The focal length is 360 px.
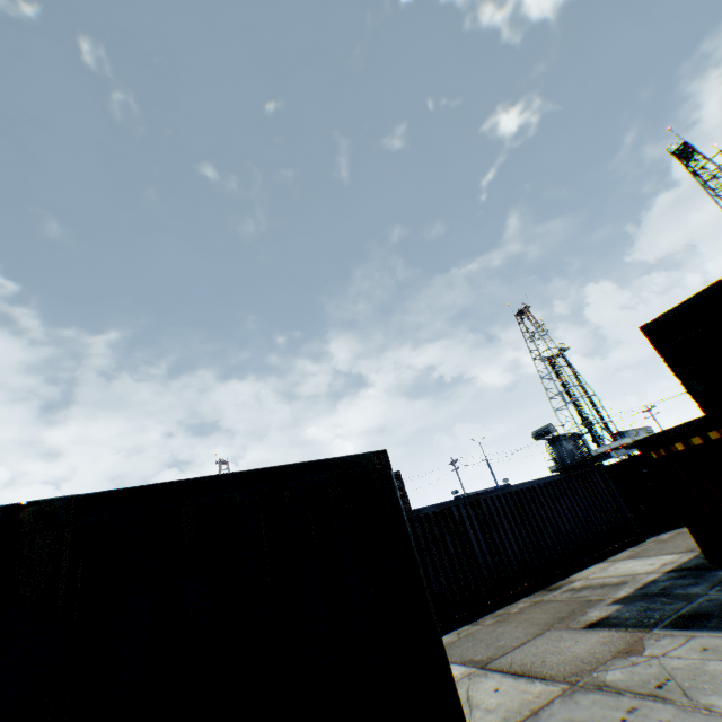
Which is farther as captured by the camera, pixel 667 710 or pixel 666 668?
pixel 666 668

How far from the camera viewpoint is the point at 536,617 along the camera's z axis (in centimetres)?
829

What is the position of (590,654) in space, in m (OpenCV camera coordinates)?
(3.58, 4.58, 5.63)

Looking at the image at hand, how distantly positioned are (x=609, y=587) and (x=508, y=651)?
408 centimetres

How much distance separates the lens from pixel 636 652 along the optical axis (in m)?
5.26

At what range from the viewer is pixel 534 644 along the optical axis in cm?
672

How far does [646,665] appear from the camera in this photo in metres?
4.84

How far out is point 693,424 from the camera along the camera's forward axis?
8695mm

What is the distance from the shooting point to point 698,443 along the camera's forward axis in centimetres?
860

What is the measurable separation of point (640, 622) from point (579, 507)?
25.4ft

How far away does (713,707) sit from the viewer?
365 centimetres

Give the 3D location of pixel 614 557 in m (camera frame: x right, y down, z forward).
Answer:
(8.62, 6.70, 12.29)

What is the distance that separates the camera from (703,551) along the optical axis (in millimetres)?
8539

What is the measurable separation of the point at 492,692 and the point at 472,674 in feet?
3.24

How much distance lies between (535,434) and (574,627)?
2432cm

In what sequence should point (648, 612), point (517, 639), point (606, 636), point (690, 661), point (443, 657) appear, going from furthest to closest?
point (517, 639), point (648, 612), point (606, 636), point (690, 661), point (443, 657)

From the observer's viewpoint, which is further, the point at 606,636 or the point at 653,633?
the point at 606,636

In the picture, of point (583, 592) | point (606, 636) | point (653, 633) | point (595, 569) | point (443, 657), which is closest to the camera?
point (443, 657)

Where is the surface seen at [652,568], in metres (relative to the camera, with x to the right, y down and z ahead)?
(7.73, 5.49, 9.57)

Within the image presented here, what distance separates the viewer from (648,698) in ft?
13.5

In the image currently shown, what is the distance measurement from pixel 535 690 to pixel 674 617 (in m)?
3.05

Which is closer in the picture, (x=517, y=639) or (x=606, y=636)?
(x=606, y=636)

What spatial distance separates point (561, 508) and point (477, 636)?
667cm
